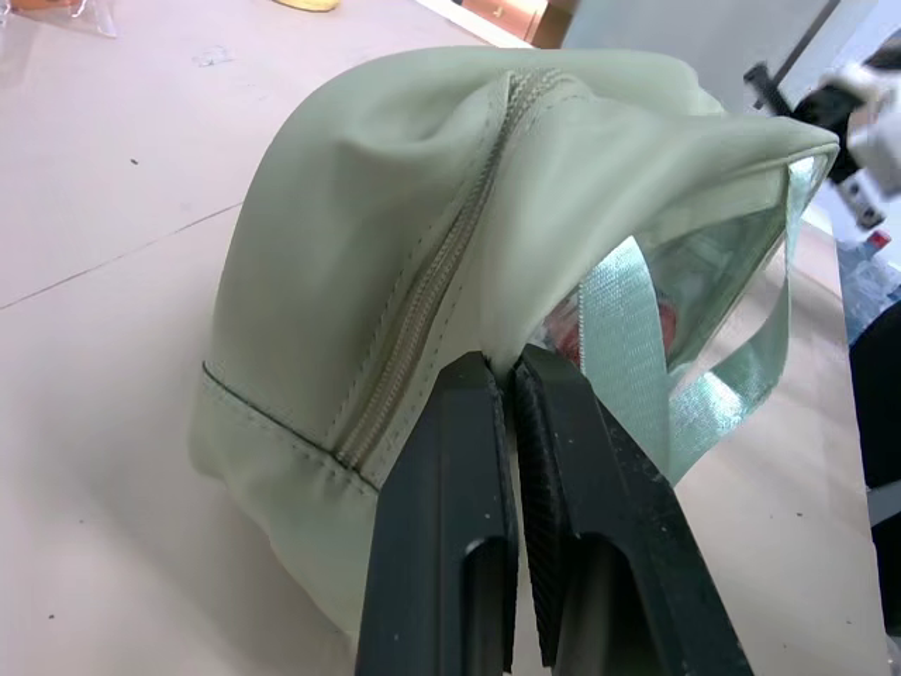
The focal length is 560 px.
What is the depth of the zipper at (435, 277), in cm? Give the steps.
Physical span ≈ 9.2 cm
Edges: (340, 461), (543, 71)
Apparent span = √((543 − 340)² + (461 − 71)²) = 440 px
Distance = focal length × physical span ÷ apparent span = 560 × 9.2 ÷ 440 = 11.7 cm
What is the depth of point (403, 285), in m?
0.114
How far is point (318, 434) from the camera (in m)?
0.122
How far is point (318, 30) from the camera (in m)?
0.494
